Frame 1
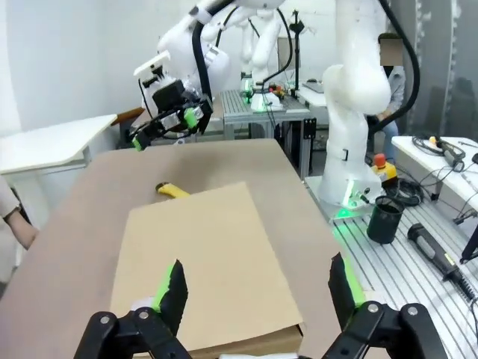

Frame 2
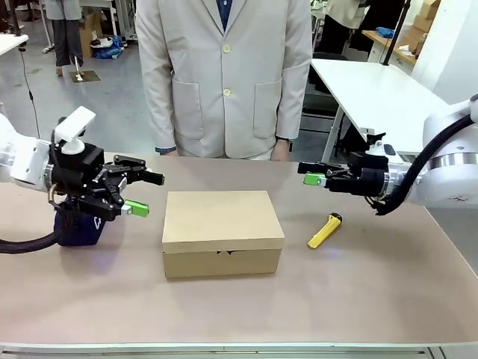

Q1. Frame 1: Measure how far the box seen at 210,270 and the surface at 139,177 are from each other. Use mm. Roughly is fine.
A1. 460

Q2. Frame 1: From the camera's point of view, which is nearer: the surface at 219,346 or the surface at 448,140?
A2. surface at 219,346

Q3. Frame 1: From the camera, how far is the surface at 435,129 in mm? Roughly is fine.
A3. 2489

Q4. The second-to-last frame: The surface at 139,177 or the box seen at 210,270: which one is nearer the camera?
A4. box seen at 210,270

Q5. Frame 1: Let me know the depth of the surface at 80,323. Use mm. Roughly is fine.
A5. 295

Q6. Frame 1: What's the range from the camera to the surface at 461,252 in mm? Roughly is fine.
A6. 544

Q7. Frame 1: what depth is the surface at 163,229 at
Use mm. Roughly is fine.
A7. 337

